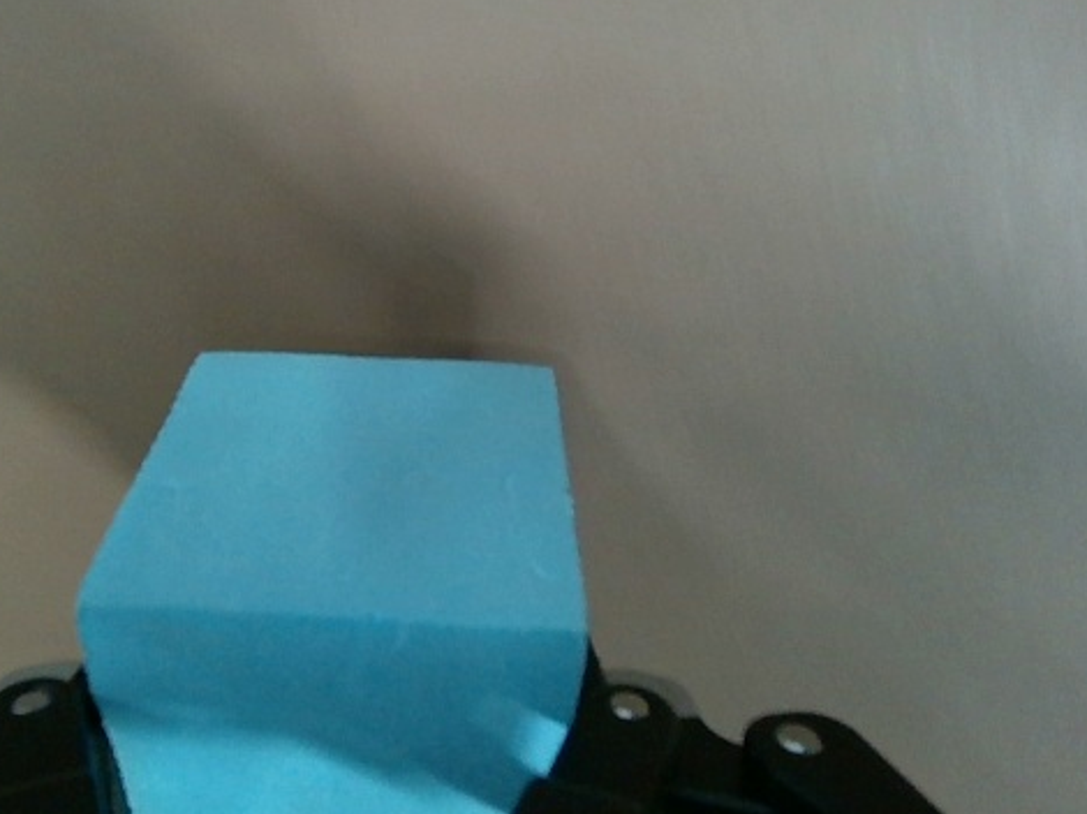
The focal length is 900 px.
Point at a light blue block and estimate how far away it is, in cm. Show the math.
Location: (334, 586)
Edges: (79, 602), (583, 602)
Span in pixels = 583 − 79 = 504 px
True span ≈ 5.9 cm
Depth = focal length × true span ÷ span in pixels = 900 × 5.9 ÷ 504 = 10.5 cm
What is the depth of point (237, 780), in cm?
11.6
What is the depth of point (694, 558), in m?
0.187
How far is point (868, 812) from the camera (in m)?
0.093
